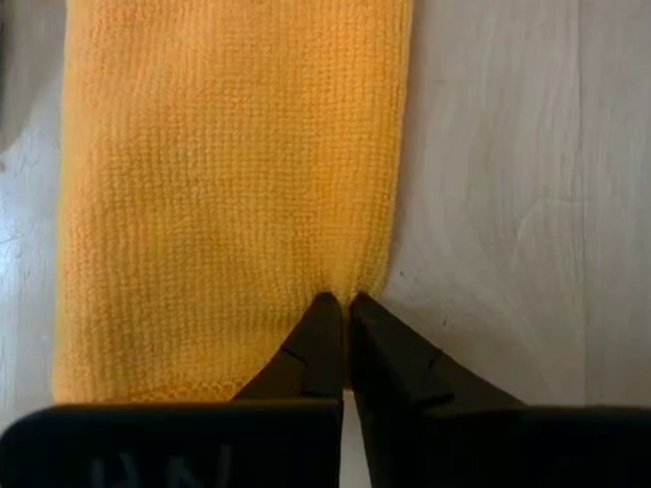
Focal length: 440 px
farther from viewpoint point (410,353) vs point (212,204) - Point (212,204)
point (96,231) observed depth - 4.1 inches
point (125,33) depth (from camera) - 4.5 inches
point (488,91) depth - 3.6 inches
